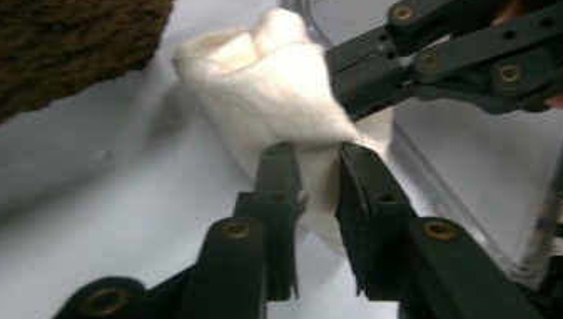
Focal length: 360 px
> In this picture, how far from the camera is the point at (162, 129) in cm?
roughly 12.6 centimetres
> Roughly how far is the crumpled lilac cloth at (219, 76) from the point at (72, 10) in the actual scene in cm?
There isn't a crumpled lilac cloth in this view.
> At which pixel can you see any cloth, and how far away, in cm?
(269, 91), 8.5 centimetres
